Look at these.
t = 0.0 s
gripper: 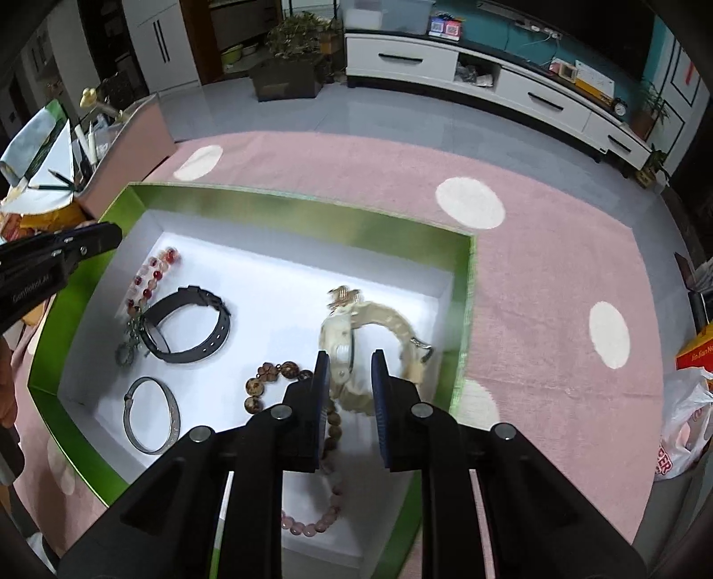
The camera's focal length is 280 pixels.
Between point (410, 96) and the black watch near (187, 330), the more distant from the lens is point (410, 96).
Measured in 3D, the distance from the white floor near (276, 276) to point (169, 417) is 14 centimetres.
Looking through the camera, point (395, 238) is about 15 centimetres away.
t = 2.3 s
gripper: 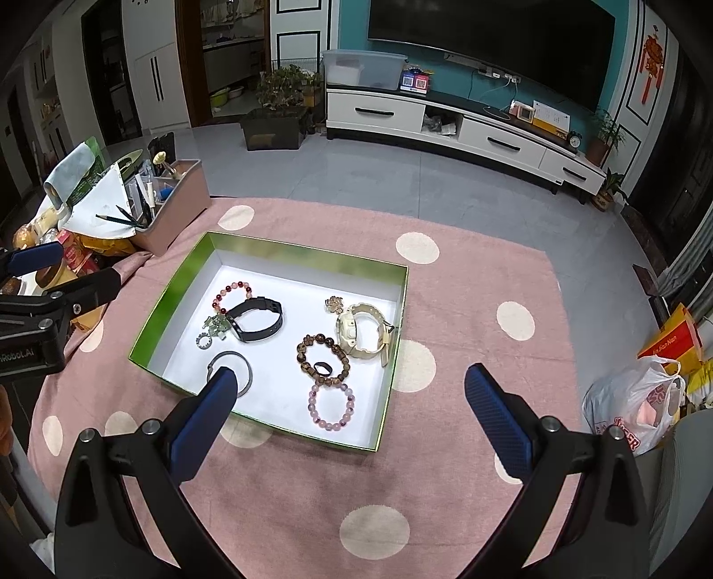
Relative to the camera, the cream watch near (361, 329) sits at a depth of 34 centimetres.
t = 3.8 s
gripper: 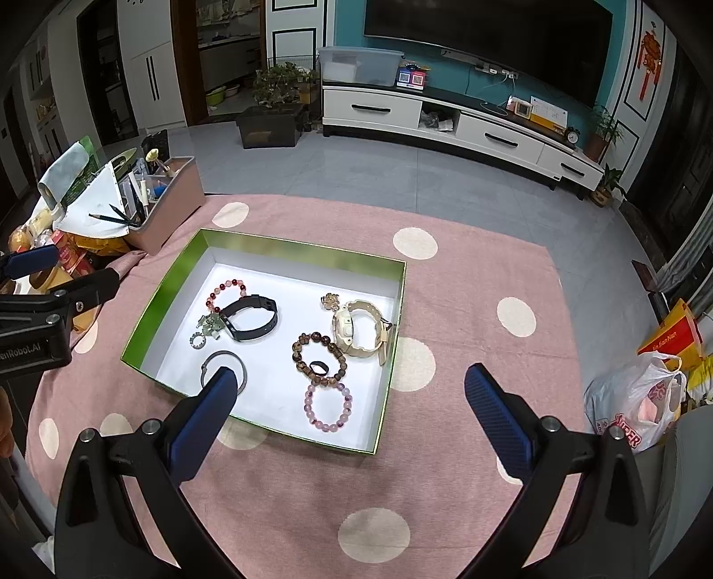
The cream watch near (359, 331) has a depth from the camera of 33 centimetres.
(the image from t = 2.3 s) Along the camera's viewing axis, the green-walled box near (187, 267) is 31 centimetres out.
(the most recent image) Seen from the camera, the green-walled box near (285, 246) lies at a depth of 32 centimetres.
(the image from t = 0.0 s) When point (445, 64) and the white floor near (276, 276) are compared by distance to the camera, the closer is the white floor near (276, 276).
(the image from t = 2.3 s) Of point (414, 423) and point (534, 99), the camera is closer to point (414, 423).
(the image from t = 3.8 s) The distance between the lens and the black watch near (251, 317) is 33 centimetres.
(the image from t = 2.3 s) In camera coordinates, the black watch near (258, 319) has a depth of 34 centimetres.
